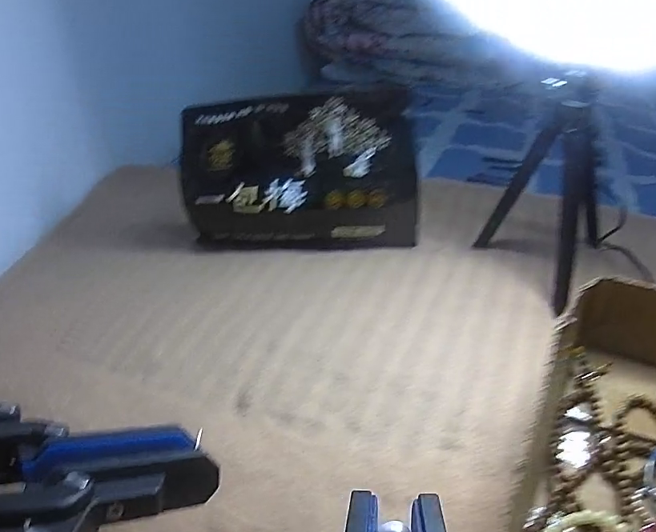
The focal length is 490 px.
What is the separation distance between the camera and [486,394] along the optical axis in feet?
1.043

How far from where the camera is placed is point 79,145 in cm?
69.0

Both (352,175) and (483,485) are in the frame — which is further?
(352,175)

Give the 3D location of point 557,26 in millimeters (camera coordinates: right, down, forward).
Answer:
(165, -196, 320)

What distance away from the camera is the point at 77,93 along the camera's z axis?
0.662 m

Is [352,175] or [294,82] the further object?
[294,82]

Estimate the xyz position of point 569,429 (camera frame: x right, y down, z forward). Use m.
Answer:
(0.155, 0.100, 0.275)

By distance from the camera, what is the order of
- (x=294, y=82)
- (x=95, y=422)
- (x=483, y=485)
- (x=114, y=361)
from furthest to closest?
(x=294, y=82) → (x=114, y=361) → (x=95, y=422) → (x=483, y=485)

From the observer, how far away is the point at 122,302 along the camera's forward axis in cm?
46.8

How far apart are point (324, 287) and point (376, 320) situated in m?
0.067

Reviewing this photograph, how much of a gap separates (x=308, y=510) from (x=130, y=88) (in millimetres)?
750

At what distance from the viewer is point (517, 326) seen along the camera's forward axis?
0.375 meters

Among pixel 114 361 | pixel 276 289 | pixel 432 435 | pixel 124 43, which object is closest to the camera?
pixel 432 435

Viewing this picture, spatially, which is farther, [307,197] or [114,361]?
[307,197]

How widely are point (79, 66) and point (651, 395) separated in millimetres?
823

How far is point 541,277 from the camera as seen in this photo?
0.429 metres

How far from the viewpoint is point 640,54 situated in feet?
0.966

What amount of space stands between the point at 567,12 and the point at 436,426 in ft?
1.066

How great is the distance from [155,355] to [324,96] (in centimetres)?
27.6

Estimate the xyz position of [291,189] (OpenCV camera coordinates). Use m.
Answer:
(-0.036, -0.076, 0.480)

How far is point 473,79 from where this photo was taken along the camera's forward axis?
1.093 metres

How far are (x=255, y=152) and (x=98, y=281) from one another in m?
0.221

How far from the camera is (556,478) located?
0.807 ft
